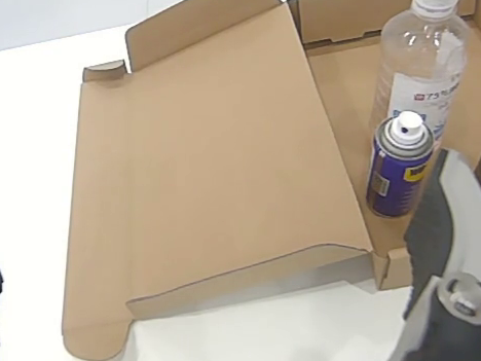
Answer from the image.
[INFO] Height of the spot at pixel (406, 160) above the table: 3.4 inches
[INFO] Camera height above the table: 16.5 inches
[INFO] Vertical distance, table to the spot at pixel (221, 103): 1.6 inches
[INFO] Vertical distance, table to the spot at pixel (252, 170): 1.7 inches
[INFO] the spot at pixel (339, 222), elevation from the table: 2.5 inches
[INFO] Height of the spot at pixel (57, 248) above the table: 0.0 inches
